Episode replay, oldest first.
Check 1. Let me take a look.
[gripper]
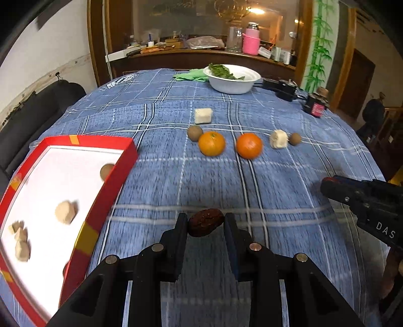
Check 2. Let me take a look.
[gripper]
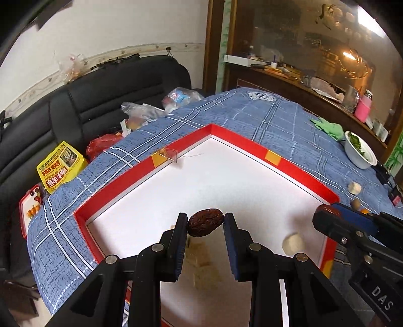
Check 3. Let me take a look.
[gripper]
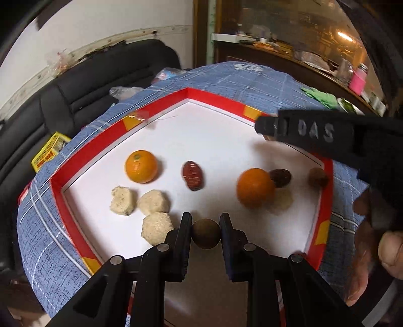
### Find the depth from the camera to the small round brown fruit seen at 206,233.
About 10.0 cm from the camera.

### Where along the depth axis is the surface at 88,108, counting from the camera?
It's roughly 67.9 cm from the lens.

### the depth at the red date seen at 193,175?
About 13.9 cm.

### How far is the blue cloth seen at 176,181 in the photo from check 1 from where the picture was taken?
It's about 16.9 cm away.

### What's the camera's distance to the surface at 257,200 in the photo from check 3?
I'd estimate 11.9 cm.

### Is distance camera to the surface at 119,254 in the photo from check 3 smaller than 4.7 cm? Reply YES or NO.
NO.

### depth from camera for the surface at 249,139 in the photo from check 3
The camera is 20.0 cm from the surface at 249,139 in the photo from check 3.

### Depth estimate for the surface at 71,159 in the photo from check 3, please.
Around 13.4 cm.

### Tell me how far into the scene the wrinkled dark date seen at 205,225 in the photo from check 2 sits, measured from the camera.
11.3 cm, roughly.

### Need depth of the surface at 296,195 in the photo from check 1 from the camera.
It's 16.1 cm away.

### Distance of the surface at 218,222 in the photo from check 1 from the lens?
Approximately 11.6 cm.

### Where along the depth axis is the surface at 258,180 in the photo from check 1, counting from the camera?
It's 17.5 cm away.

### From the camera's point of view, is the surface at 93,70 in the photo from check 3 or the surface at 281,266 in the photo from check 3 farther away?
My answer is the surface at 93,70 in the photo from check 3.

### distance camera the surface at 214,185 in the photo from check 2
The camera is 20.7 cm from the surface at 214,185 in the photo from check 2.

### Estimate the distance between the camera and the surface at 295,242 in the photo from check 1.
That's 12.5 cm.

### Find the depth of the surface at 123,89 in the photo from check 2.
Its depth is about 79.2 cm.

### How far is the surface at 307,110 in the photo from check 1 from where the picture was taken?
Looks like 32.0 cm.

